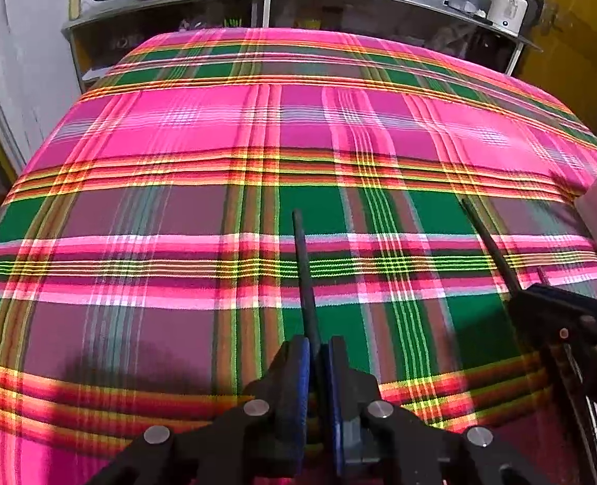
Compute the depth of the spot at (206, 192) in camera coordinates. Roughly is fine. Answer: about 17 cm
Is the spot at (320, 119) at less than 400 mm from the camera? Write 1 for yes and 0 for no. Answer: 1
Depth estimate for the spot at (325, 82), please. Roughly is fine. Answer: about 28 cm
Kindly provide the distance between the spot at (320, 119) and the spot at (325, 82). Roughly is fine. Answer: about 7 cm
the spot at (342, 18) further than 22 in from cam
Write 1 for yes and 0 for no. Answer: 1
